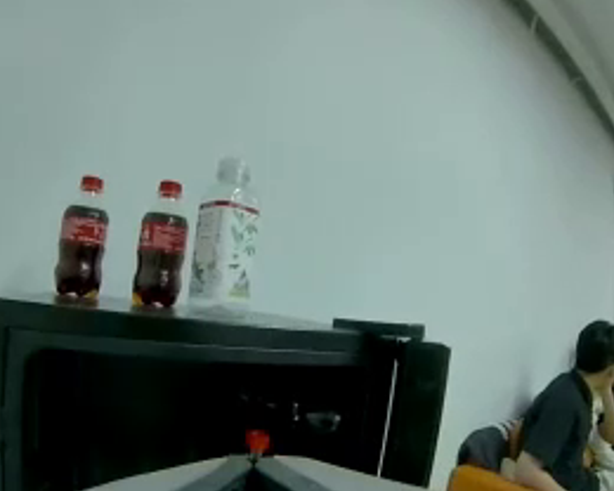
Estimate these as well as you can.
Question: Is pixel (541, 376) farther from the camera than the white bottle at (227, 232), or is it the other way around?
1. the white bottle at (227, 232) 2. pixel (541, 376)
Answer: 2

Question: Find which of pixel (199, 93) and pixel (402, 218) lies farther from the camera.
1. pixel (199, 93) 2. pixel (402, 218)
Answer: 2

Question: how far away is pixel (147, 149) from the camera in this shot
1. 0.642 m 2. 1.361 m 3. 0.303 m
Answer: 1

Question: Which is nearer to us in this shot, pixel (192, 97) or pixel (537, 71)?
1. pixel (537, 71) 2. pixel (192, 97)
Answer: 2

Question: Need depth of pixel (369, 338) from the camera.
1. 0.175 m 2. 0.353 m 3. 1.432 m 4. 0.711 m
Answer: 2

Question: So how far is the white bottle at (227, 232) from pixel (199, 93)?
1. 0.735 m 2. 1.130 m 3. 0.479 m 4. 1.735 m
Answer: 3

